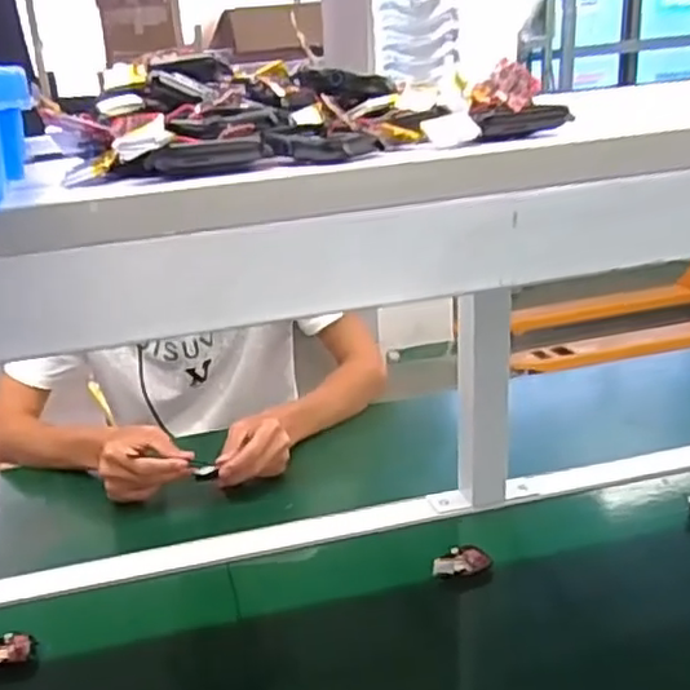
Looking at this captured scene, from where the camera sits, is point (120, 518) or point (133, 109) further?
point (120, 518)

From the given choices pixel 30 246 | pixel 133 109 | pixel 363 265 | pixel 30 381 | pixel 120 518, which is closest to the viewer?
pixel 30 246

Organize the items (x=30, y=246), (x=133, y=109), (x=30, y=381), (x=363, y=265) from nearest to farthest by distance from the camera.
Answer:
(x=30, y=246), (x=363, y=265), (x=133, y=109), (x=30, y=381)

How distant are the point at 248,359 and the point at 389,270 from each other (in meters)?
0.834

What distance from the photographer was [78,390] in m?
2.047

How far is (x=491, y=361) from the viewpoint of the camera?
2.610 feet

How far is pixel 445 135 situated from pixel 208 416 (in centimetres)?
87.8

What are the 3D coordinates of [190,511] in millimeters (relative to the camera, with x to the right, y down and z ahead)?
(-181, 194, 879)

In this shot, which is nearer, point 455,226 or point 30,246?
point 30,246

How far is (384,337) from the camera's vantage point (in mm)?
2848

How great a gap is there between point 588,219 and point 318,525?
0.570 meters

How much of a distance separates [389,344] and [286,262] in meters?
2.576

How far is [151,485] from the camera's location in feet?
2.796

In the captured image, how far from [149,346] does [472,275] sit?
0.804 meters

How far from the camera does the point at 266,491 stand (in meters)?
0.919

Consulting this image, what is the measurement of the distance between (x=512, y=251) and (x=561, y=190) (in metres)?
0.030

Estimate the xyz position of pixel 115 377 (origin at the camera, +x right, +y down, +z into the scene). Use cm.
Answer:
(-33.8, 4.9, 110.7)

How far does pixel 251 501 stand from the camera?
2.948ft

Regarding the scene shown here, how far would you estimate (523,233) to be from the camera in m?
0.328

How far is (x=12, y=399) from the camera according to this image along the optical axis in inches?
40.33

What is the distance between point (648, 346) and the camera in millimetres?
2269

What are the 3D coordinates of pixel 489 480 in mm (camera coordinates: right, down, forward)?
(149, 144, 830)

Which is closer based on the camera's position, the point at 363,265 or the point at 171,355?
the point at 363,265
